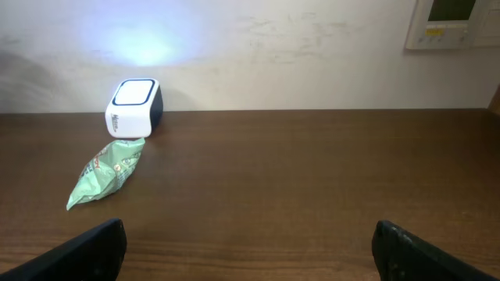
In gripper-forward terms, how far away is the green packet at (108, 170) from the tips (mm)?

About 229 mm, forward only.

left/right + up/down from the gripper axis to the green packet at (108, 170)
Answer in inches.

Move 7.7 in to the left and 4.5 in down.

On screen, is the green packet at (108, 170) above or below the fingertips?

The green packet at (108, 170) appears above the fingertips in the image.

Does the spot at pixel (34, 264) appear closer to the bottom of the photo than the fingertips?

Yes.

